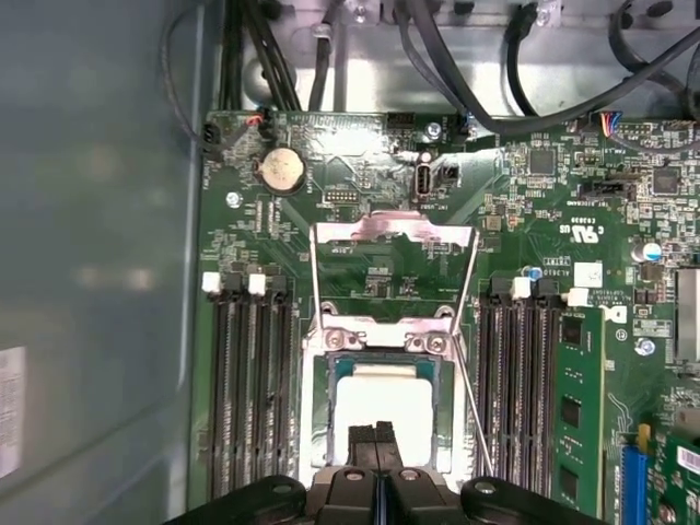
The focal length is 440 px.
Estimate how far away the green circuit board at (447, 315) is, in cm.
20.5
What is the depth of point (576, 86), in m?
0.22
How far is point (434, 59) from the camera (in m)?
0.16
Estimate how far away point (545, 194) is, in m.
0.20
